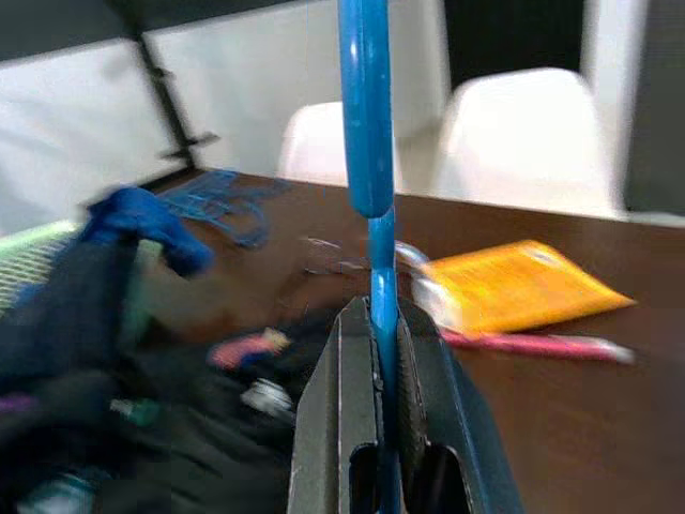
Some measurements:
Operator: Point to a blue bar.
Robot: x=369, y=160
